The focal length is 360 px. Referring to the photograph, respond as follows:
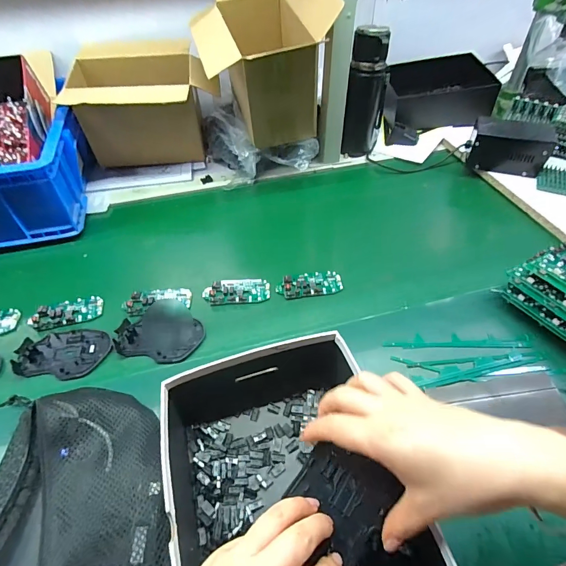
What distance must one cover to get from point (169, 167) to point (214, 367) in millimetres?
575

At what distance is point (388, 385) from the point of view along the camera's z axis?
0.286 m

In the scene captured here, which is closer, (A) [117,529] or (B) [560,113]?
(A) [117,529]

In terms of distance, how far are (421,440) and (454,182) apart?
632 millimetres

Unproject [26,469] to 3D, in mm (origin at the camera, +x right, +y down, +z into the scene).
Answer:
(-240, 175, 336)

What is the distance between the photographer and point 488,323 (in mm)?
492

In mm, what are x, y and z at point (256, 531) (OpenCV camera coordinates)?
(-17, 162, 234)

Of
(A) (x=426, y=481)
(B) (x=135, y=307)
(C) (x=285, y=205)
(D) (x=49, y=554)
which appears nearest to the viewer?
(A) (x=426, y=481)

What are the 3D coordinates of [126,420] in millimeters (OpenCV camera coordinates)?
(-164, 144, 376)

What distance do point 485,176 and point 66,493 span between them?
2.711 feet

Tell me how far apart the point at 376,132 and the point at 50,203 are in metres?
0.664

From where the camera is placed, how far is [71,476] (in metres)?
0.334

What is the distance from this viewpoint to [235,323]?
0.510 m

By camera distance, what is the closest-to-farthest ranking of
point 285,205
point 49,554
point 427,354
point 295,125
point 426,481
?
point 426,481 → point 49,554 → point 427,354 → point 295,125 → point 285,205

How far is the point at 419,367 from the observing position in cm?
44.8

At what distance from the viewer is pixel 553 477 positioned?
197 millimetres

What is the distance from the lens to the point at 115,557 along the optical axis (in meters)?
0.300

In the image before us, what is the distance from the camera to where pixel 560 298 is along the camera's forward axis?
458mm

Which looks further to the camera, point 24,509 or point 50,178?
point 50,178

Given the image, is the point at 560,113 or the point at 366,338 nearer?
the point at 366,338

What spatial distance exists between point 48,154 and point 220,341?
40.2cm

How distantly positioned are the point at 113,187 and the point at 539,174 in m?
0.849

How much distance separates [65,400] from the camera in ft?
1.229
